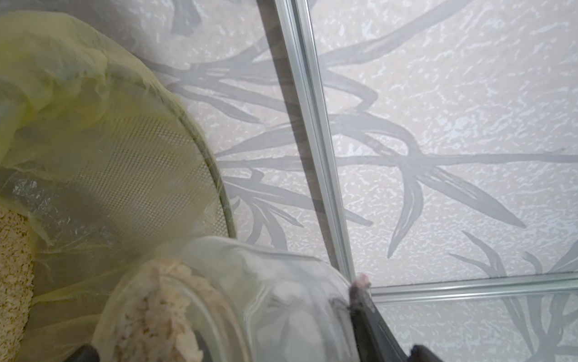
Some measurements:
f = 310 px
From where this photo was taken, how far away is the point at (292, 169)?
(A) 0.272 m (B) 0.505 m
B

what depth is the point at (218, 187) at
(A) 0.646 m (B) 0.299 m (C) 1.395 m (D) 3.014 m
B

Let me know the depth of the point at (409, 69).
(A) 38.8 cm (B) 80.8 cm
A

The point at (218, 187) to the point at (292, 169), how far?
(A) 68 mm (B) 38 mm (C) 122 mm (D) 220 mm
D

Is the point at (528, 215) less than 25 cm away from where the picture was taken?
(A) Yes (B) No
B

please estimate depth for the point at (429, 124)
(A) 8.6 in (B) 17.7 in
B

